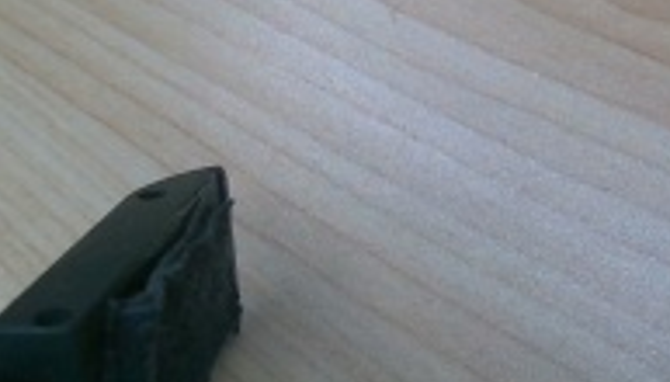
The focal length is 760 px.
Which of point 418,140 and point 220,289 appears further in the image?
point 418,140

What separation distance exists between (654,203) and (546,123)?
0.021m

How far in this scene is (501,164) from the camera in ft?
0.383

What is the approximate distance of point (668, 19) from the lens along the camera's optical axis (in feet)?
0.412

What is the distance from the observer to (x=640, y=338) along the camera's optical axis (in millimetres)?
103

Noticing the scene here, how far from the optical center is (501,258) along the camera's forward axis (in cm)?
11.0

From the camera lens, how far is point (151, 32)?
0.444ft

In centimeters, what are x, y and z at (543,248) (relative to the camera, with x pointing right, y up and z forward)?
(3.1, -0.9, 11.0)

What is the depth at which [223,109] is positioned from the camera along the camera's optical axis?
0.127 m

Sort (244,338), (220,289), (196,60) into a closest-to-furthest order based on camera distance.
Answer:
(220,289) → (244,338) → (196,60)

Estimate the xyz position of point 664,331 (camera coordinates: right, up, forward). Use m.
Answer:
(0.047, -0.020, 0.103)

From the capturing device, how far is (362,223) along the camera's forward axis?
0.115 meters

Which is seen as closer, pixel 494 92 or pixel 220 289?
pixel 220 289

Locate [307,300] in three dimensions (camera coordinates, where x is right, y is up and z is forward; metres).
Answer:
(-0.003, -0.016, 0.111)

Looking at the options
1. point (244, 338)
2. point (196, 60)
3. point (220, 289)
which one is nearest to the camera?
point (220, 289)

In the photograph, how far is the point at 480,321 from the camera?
10.7cm

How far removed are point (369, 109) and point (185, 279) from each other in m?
0.055

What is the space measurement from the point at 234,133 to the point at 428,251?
0.037 m

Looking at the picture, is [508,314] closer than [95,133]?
Yes

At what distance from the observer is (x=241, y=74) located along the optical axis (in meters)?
0.130

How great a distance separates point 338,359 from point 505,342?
0.023 meters

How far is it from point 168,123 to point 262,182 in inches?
0.76

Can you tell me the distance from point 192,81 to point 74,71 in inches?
0.80
